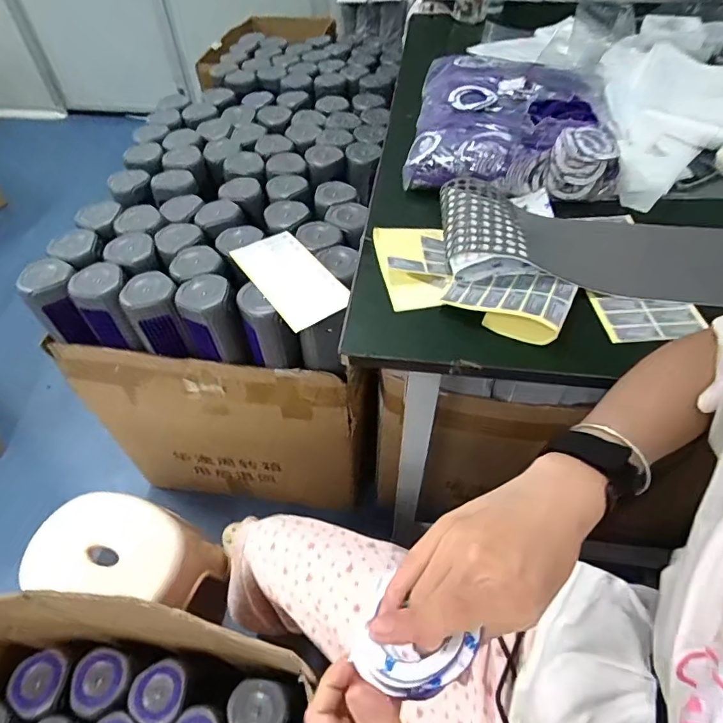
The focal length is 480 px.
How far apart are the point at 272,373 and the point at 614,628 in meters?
0.55

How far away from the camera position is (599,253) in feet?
2.02

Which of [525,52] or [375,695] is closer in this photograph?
[375,695]

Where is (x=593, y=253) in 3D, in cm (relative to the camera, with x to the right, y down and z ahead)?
(29.9, -14.0, 61.6)

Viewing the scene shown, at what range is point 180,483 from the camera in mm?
1144

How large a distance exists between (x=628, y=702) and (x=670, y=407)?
0.22 m

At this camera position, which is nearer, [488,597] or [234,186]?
[488,597]

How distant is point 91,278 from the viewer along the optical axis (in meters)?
0.72

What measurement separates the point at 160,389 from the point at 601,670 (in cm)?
73.5

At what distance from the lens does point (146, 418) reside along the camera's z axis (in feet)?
3.00

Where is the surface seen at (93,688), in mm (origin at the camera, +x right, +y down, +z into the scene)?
(-362, 442, 645)

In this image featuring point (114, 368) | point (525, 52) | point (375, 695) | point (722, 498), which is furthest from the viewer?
point (525, 52)

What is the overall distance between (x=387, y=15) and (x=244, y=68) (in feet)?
2.64

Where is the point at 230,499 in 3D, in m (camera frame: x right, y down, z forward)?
(-0.326, 0.344, 1.193)

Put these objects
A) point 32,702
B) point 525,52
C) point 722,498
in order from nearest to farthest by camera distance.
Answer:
point 722,498
point 32,702
point 525,52

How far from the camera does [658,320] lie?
50.0 cm

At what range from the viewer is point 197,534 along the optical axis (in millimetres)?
970

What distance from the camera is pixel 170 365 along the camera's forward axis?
2.586 feet

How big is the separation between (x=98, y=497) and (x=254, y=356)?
0.48m

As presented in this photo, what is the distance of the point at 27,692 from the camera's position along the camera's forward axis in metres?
0.65

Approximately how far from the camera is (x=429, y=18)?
1.22m

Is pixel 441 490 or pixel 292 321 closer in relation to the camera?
pixel 292 321

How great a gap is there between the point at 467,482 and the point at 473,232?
1.904 feet
